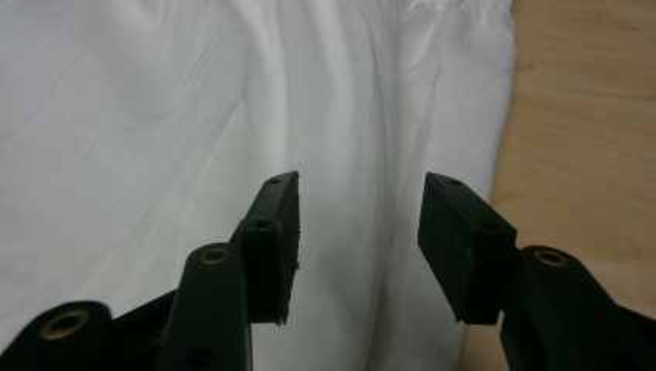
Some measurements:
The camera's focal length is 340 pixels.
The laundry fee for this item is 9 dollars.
Between the point at (341, 169) and the point at (395, 275), which is at greater depth?
Answer: The point at (341, 169)
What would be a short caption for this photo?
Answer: Gripper above cloth on a table
In three-dimensional space, how far apart are the point near (495, 116) and the point at (305, 138)? I need it in inches. Roughly is fine.
Answer: 4 inches
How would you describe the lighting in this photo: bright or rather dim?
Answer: Rather dim
How far away from the viewer does the point near (495, 116) sit? I need it in inches. Roughly is fine.
Answer: 7 inches
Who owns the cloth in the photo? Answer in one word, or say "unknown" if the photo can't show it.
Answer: Unknown
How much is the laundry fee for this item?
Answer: 9 dollars
